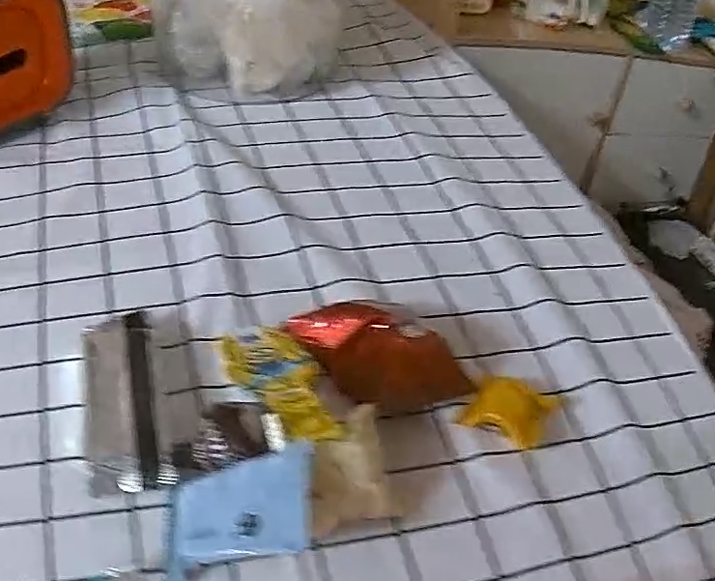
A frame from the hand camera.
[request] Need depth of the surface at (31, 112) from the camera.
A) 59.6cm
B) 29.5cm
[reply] A
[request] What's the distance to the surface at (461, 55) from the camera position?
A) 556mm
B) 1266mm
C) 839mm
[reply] C
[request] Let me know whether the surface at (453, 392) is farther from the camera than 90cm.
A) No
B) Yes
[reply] A
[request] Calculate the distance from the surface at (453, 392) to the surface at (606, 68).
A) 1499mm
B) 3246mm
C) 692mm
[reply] C
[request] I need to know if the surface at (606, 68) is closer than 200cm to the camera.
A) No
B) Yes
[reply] B
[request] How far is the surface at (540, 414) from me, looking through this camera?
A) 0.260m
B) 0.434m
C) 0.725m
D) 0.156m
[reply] B
